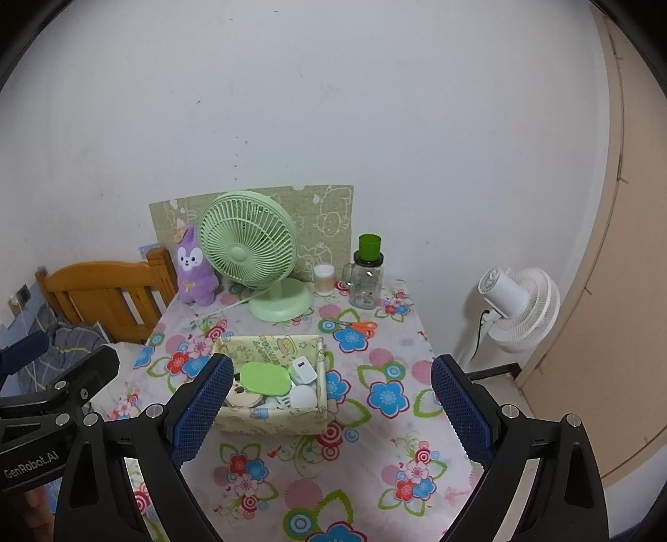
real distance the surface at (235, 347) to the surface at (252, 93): 57.4cm.
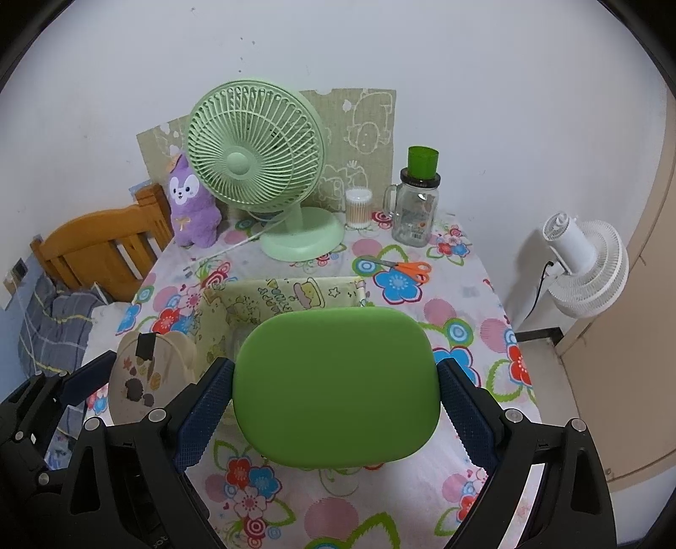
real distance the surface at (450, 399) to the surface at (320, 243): 41.8cm.
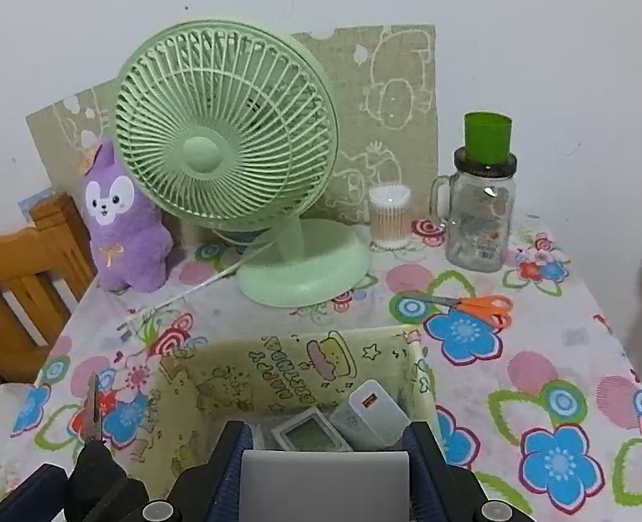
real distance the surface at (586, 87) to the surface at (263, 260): 52.4cm.
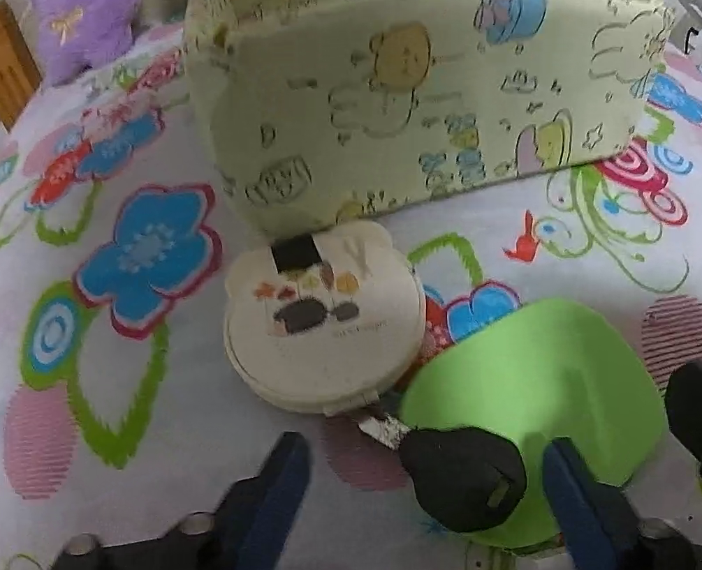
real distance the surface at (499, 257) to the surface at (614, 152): 9.8cm.
